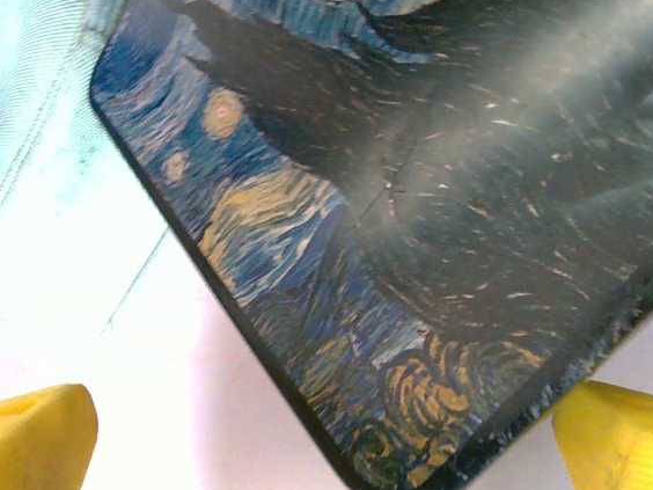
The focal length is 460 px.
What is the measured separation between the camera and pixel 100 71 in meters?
0.159

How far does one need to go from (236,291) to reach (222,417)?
134 mm

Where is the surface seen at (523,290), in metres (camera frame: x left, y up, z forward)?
(-0.033, -0.007, 0.076)

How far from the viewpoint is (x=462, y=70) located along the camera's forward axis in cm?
8.7

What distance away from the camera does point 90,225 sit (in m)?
0.222

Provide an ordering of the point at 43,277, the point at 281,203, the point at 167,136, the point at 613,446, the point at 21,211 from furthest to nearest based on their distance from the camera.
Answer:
the point at 43,277, the point at 21,211, the point at 167,136, the point at 281,203, the point at 613,446

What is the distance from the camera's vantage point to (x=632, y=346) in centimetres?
13.4

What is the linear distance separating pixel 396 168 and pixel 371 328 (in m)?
0.032

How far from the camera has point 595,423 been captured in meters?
0.082

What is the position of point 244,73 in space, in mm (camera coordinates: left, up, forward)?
(21, 44, 116)

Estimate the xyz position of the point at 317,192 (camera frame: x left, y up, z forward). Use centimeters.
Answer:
(0.2, 1.2, 10.1)

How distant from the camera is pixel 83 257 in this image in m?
0.233

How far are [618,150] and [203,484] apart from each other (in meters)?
0.225

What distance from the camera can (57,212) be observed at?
207mm

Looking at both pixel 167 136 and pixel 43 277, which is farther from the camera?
pixel 43 277

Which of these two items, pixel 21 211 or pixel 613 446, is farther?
pixel 21 211

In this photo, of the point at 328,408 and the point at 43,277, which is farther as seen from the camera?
the point at 43,277

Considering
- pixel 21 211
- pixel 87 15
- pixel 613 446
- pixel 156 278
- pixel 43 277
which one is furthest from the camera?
pixel 156 278

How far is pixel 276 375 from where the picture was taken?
0.100 meters

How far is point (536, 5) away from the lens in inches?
3.18

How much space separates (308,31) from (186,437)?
20.5 cm

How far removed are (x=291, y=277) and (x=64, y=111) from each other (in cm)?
14.1

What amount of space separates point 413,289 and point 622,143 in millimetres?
41
